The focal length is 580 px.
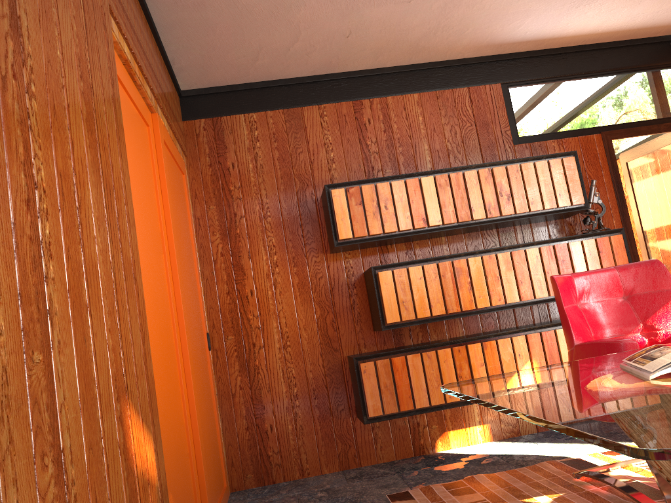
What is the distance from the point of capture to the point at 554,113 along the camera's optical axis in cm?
412

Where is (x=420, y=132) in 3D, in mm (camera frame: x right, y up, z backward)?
(581, 815, -3981)

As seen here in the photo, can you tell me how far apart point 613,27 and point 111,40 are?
342cm

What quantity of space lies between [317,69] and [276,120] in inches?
17.1

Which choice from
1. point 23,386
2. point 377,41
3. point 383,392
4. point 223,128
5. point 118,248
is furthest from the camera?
point 223,128

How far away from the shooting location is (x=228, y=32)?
10.6ft

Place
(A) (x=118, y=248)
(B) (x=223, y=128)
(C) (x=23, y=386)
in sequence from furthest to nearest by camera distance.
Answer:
(B) (x=223, y=128), (A) (x=118, y=248), (C) (x=23, y=386)

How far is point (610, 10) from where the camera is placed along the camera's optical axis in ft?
12.2

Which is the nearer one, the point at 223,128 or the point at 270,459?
the point at 270,459

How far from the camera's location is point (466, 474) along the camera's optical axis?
10.2 ft

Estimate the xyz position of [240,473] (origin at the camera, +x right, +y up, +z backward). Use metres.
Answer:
(-0.58, -1.36, -3.55)

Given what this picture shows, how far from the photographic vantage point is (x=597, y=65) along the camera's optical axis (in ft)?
13.7

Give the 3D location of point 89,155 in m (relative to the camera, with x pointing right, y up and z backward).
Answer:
(-0.64, 0.25, -1.51)

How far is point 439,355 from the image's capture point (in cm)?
345

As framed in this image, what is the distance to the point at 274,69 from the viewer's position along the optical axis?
375cm

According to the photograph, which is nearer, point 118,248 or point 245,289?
point 118,248

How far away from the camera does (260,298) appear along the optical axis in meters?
3.72

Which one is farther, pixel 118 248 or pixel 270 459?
pixel 270 459

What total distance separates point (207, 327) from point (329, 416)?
3.11 feet

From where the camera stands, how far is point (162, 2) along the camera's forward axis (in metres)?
2.85

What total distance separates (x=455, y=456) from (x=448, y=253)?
1279 millimetres

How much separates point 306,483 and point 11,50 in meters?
2.98

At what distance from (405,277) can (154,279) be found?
1603 millimetres
